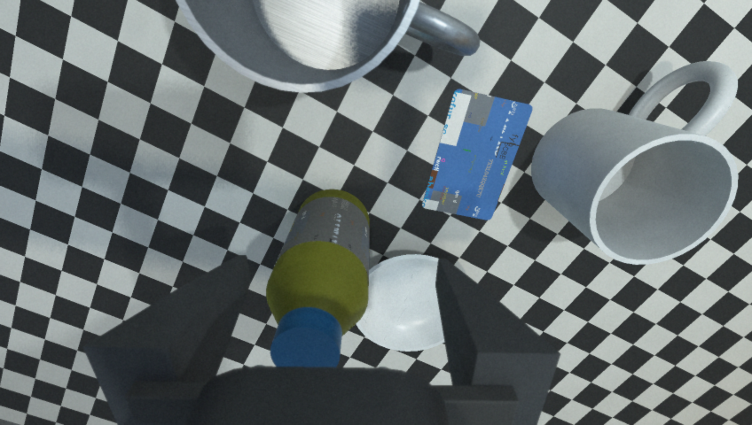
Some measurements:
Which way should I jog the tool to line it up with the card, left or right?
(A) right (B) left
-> A
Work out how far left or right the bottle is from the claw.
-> left: 0.011 m
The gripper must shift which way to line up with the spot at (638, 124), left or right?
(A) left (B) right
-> B
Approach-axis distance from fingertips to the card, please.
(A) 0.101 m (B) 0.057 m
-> A
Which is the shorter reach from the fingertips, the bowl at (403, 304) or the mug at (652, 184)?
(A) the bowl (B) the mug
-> A
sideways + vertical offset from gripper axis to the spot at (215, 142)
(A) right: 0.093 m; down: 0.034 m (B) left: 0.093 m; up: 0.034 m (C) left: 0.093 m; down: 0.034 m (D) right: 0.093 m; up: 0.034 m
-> B
